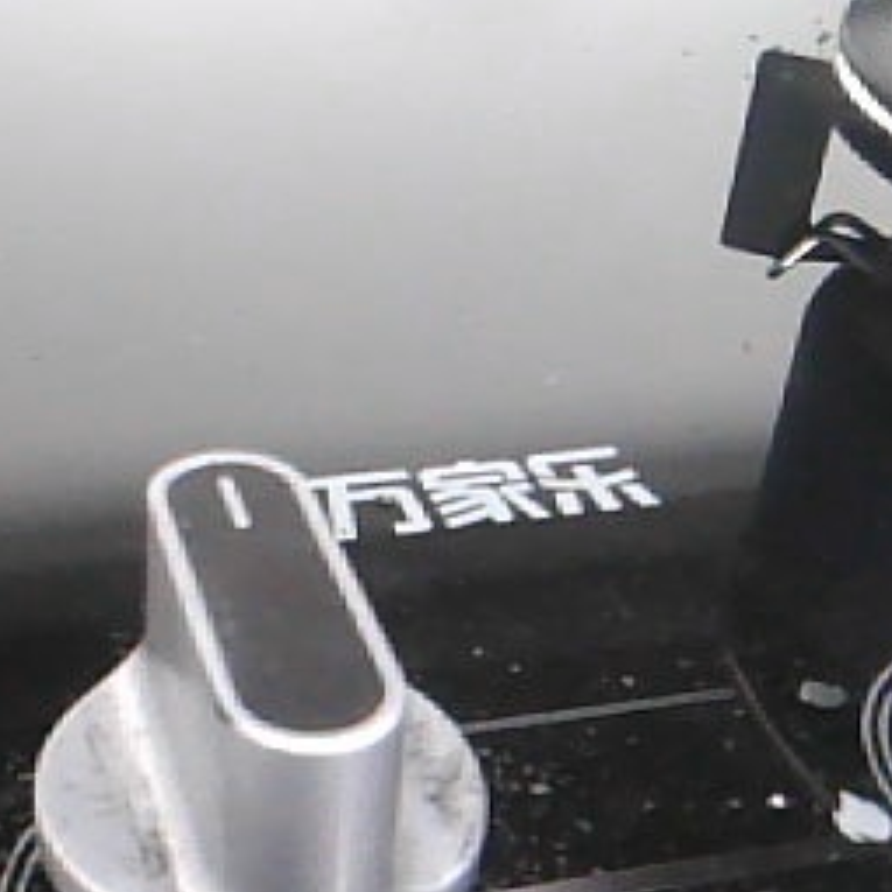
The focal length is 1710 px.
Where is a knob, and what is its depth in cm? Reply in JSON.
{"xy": [257, 771], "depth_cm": 13.2}
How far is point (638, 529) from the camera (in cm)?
23.5
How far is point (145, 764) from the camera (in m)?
0.16
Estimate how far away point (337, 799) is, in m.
0.13
